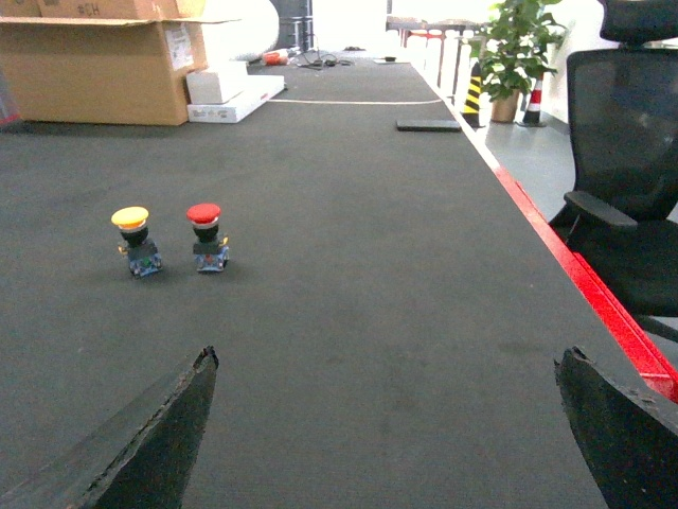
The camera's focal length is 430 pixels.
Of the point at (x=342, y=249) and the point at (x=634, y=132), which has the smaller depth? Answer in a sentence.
Of the point at (x=342, y=249) and the point at (x=634, y=132), the lower depth value goes to the point at (x=342, y=249).

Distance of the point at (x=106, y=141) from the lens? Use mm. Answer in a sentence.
The camera is separated from the point at (x=106, y=141) by 1013 mm.

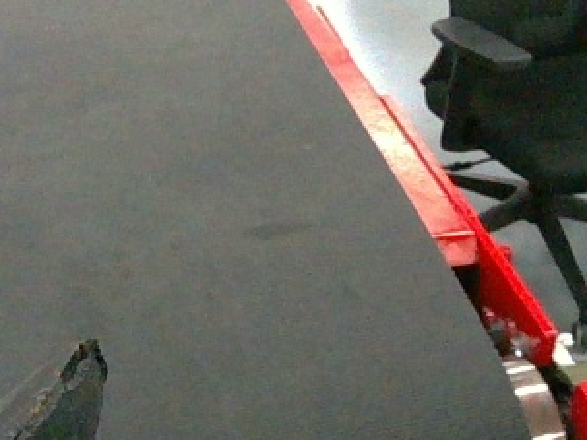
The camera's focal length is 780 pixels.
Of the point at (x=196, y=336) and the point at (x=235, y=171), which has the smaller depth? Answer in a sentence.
Of the point at (x=196, y=336) and the point at (x=235, y=171), the lower depth value goes to the point at (x=196, y=336).

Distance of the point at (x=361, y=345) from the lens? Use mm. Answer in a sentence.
The camera is separated from the point at (x=361, y=345) by 430 mm.

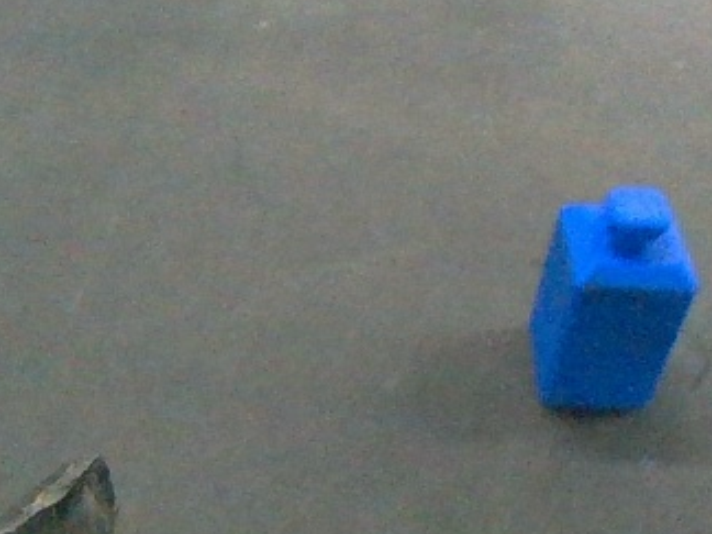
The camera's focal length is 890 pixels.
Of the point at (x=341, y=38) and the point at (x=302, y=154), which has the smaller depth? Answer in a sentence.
Of the point at (x=341, y=38) and the point at (x=302, y=154), the lower depth value goes to the point at (x=302, y=154).

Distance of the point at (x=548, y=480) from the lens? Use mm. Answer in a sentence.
The camera is separated from the point at (x=548, y=480) by 331 mm.

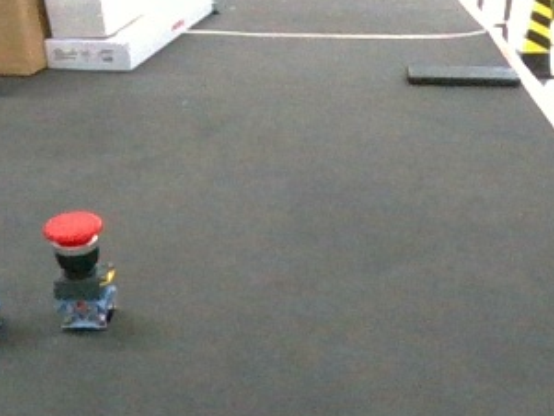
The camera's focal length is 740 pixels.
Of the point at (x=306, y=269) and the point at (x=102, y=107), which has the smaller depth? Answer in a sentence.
Of the point at (x=306, y=269) and the point at (x=102, y=107), the lower depth value goes to the point at (x=306, y=269).

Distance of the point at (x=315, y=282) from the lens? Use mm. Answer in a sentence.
The camera is separated from the point at (x=315, y=282) by 595 mm.

